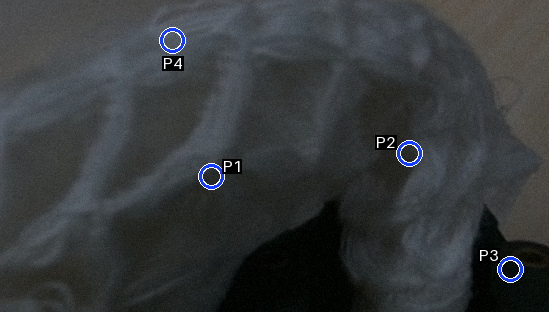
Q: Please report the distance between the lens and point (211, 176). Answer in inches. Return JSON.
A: {"value_in": 2.4}
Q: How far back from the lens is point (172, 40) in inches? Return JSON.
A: {"value_in": 2.5}
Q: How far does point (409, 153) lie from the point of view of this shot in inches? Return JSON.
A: {"value_in": 2.6}
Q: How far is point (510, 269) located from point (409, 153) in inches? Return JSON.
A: {"value_in": 1.0}
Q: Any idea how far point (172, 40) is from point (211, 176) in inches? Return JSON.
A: {"value_in": 0.8}
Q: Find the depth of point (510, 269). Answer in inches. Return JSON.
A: {"value_in": 2.6}
